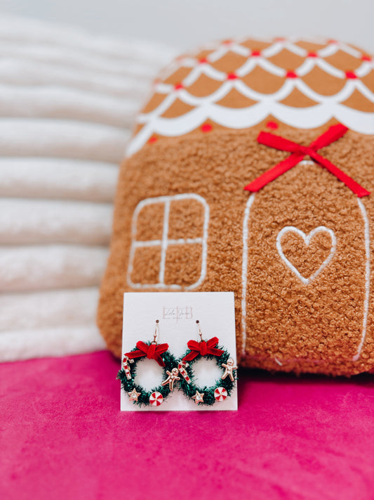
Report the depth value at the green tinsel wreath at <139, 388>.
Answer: Approx. 36.9 centimeters.
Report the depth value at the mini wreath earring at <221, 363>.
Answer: Approx. 37.2 centimeters.
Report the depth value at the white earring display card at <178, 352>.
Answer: Approx. 37.7 centimeters.
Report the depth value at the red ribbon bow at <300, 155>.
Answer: Approx. 40.1 centimeters.
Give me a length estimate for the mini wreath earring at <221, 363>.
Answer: Approx. 6.4 centimeters.
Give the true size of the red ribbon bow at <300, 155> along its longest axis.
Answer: Approx. 9.9 centimeters.
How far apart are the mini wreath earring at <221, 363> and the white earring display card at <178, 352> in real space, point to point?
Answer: Approx. 3.4 centimeters.
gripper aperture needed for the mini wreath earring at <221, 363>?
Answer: Approx. 4.3 centimeters.
